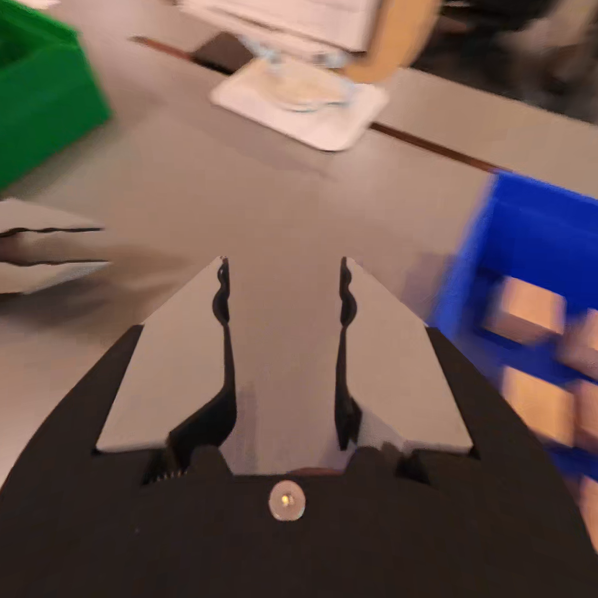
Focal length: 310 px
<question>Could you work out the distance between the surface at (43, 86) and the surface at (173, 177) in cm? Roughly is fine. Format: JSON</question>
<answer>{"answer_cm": 17}</answer>
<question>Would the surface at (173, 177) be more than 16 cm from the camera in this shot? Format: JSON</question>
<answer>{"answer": true}</answer>
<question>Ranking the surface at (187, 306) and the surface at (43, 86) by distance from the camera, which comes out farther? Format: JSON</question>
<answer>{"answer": "surface at (43, 86)"}</answer>
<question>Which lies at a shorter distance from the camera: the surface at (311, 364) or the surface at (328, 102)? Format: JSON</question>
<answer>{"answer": "surface at (311, 364)"}</answer>
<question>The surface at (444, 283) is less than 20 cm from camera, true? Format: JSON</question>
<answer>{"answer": false}</answer>
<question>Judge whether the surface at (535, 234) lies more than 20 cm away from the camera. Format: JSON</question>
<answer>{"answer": true}</answer>
